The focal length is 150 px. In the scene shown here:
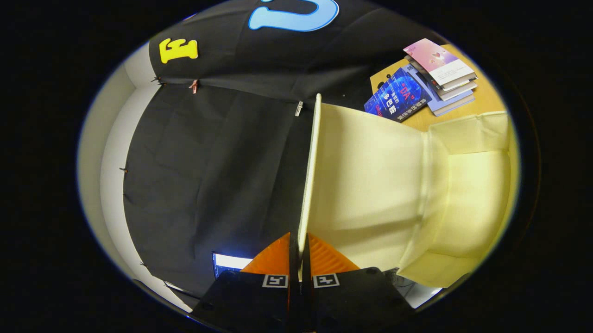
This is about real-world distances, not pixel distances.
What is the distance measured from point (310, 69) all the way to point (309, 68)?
0.041 feet

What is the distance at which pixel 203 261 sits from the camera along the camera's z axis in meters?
0.716

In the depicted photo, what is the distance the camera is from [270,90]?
0.781m

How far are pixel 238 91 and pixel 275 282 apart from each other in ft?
3.461

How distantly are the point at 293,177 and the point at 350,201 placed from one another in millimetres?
707

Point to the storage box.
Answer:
[463, 199]

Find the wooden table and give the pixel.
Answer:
(482, 104)

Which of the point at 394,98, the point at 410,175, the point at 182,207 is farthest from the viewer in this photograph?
the point at 182,207

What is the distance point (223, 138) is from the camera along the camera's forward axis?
2.584ft

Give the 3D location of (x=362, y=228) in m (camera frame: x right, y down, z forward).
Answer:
(0.079, 0.082, 0.171)

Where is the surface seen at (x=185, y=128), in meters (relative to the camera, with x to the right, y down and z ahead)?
(-0.734, -0.323, 0.724)

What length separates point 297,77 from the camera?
69.1cm

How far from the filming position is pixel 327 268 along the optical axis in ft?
0.253

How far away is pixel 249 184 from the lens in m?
0.819

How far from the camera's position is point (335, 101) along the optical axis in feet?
2.692

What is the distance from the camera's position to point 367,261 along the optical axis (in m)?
0.170

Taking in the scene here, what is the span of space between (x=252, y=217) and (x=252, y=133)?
55.7 cm

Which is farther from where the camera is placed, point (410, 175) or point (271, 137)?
point (271, 137)

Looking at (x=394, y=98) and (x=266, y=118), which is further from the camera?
(x=266, y=118)
